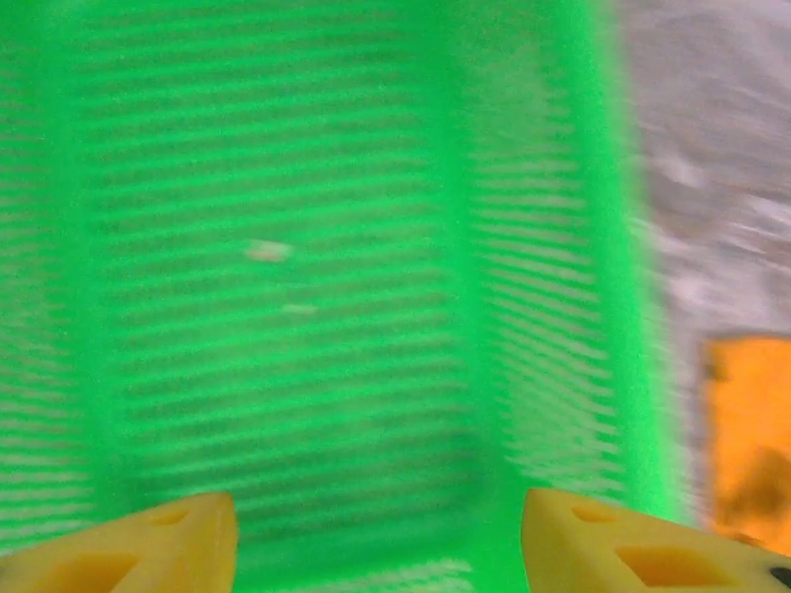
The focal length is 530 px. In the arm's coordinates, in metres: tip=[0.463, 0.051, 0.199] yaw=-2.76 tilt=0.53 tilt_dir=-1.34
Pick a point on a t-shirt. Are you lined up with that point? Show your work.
T-shirt: pixel (750, 429)
Where the gripper would land: (346, 417)
Gap right in the picture ≈ 0.222 m
Gap up in the picture ≈ -0.010 m
Picture right, in the arm's axes = (cos(yaw), sin(yaw)) = (cos(-2.76), sin(-2.76)) = (-0.928, -0.372)
Picture up, in the arm's axes = (-sin(yaw), cos(yaw)) = (0.372, -0.928)
Move = gap right × picture right + gap up × picture up = 0.222 × (-0.928, -0.372) + (-0.010) × (0.372, -0.928) = (-0.210, -0.073) m
New position = tip + move = (0.463, 0.051) + (-0.210, -0.073) = (0.253, -0.022) m
Distance to move = √((-0.210)² + (-0.073)²) = 0.222 m
Lined up (within 0.02 m)? 0.222 ≥ 0.02, so no
